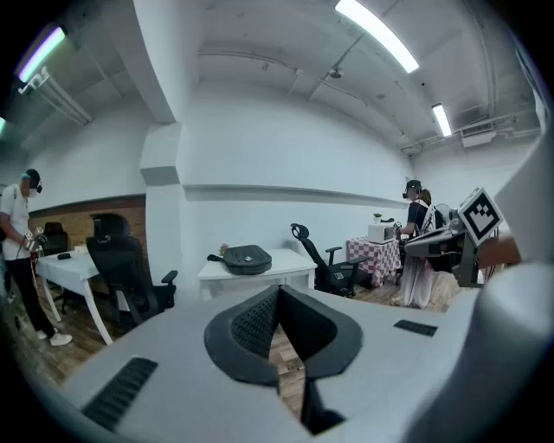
**Length of the straight line joining the spot at pixel (298, 131) and the spot at pixel (355, 193) in m? Digits only.**
1.29

**What's farther from the viewpoint: the spot at pixel (159, 270) or the spot at pixel (355, 193)?**
spot at pixel (355, 193)

**Can you tell how far the spot at pixel (298, 131) is from the camera in m? Digits only.**
1.60

**How far off is the spot at pixel (197, 115) from whoever took this picture in m? Digits only.**
1.17

**How far into the scene is the spot at pixel (261, 232), counting from the camera in m? Digits only.**
1.57

**Which is farther away in this picture, the spot at pixel (289, 177) or the spot at pixel (345, 142)?**
spot at pixel (345, 142)

